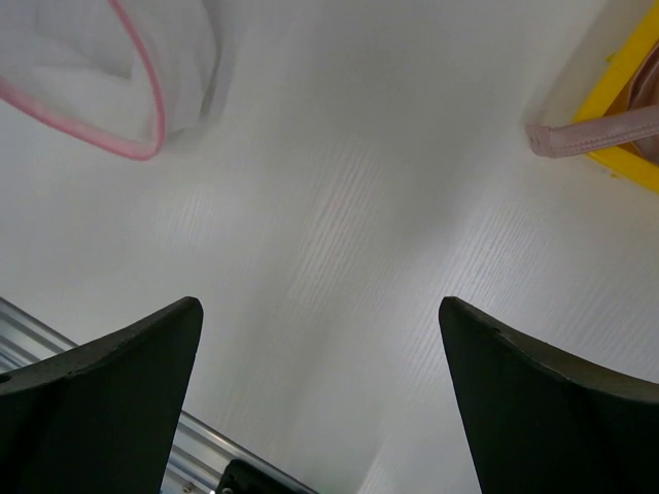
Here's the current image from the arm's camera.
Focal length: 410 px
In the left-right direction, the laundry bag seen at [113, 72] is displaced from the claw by 19.2 cm left.
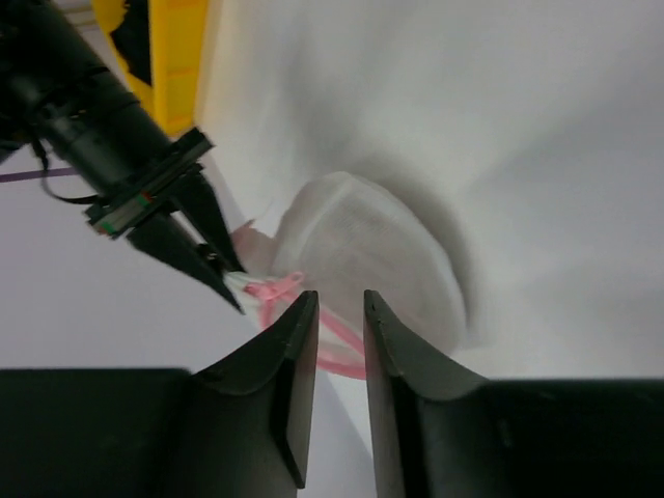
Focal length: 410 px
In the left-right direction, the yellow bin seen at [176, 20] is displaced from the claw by 17.5 cm left.
